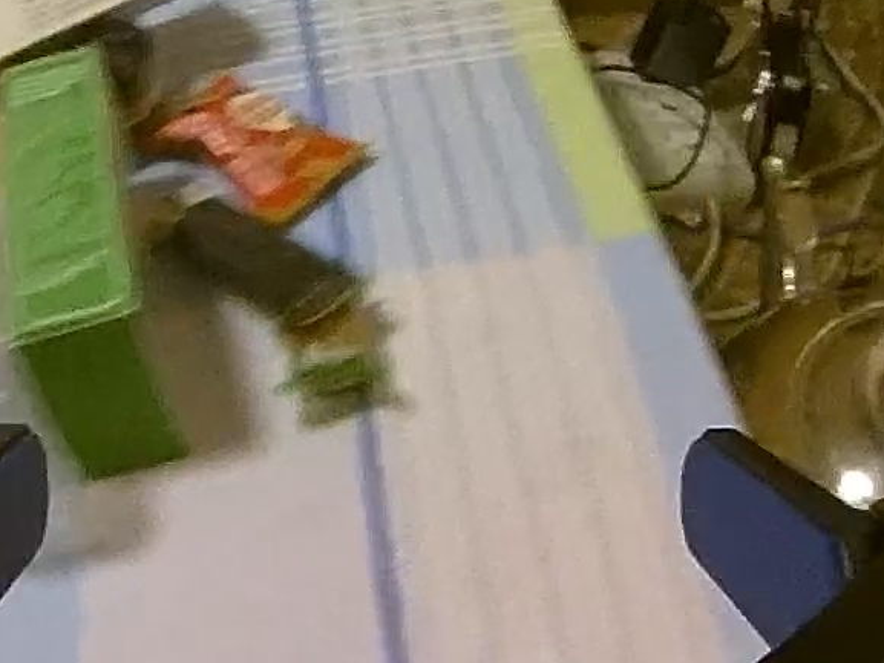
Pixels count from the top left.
If one sentence says the red snack packet at (285, 163) is not left of centre and another says the red snack packet at (285, 163) is not right of centre, which sentence is wrong, the first or the second?
Answer: the first
If the camera pans right, will the red snack packet at (285, 163) drift toward the middle of the frame?
Answer: no
If the wrist turned the camera toward the green carton at (63, 204), would it be turning left or right?
Answer: left
